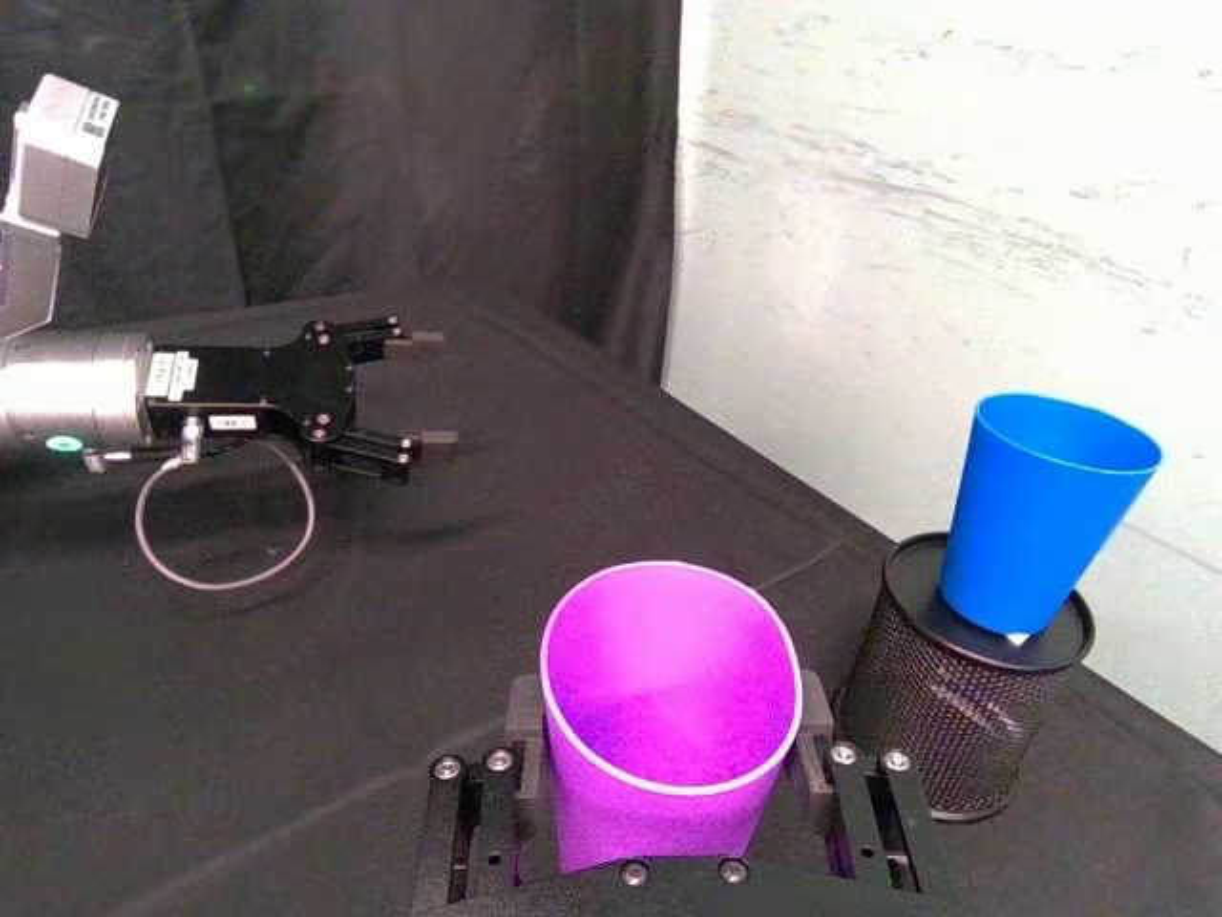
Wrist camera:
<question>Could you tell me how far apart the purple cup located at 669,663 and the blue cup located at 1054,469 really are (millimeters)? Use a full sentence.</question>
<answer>The direct distance between the purple cup located at 669,663 and the blue cup located at 1054,469 works out to 164 mm.</answer>
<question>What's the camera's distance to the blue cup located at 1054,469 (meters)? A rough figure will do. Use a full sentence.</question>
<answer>Along the camera's viewing axis, the blue cup located at 1054,469 is 0.25 m out.</answer>
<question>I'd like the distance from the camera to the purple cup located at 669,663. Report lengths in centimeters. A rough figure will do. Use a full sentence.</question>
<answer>In this image, the depth of the purple cup located at 669,663 is roughly 17 cm.</answer>
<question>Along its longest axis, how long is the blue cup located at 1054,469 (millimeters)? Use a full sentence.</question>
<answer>The true length of the blue cup located at 1054,469, not its pixel size, is 93 mm.</answer>
